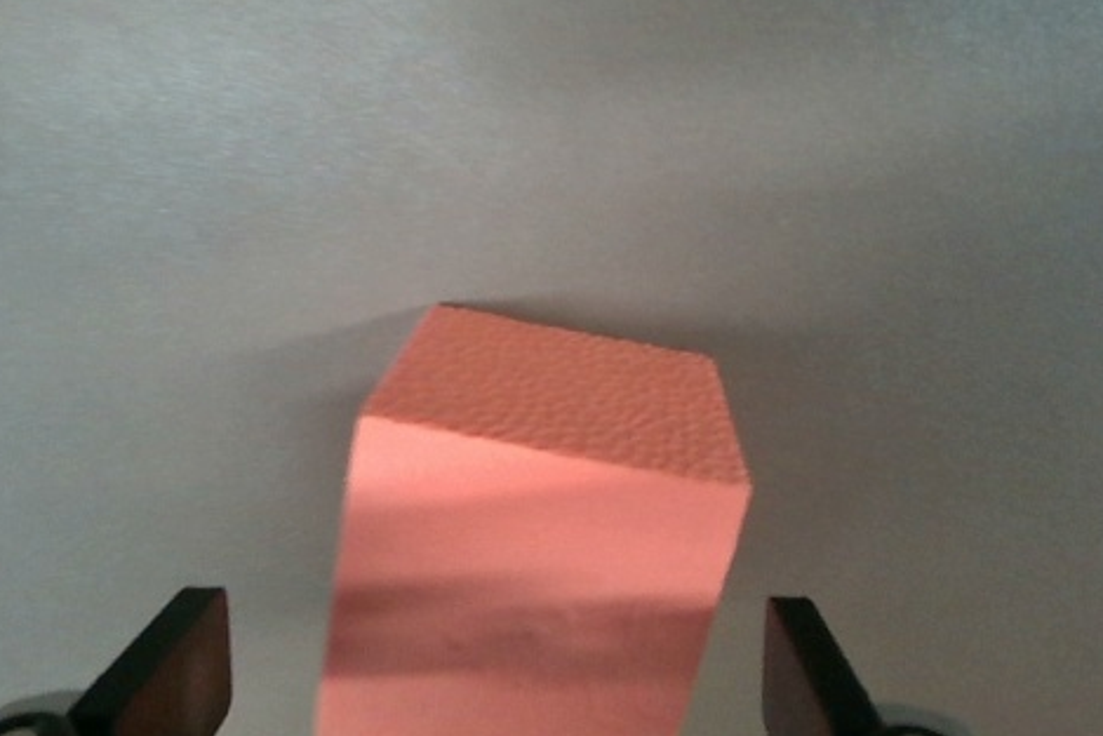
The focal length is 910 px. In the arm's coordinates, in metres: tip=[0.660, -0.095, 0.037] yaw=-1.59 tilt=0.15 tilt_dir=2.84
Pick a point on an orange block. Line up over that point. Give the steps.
Orange block: pixel (551, 490)
Where the gripper would land: (498, 643)
Error right in the image ≈ 0.011 m
Error up in the image ≈ 0.038 m
Image right, in the arm's axes = (cos(yaw), sin(yaw)) = (cos(-1.59), sin(-1.59)) = (-0.019, -1.000)
Image up, in the arm's axes = (-sin(yaw), cos(yaw)) = (1.000, -0.019)
Move = error right × image right + error up × image up = 0.011 × (-0.019, -1.000) + 0.038 × (1.000, -0.019) = (0.038, -0.012) m
New position = tip + move = (0.660, -0.095) + (0.038, -0.012) = (0.698, -0.107) m
Length of the move = √(0.038² + (-0.012)²) = 0.040 m
Already lined up (within 0.02 m)? 0.040 ≥ 0.02, so no
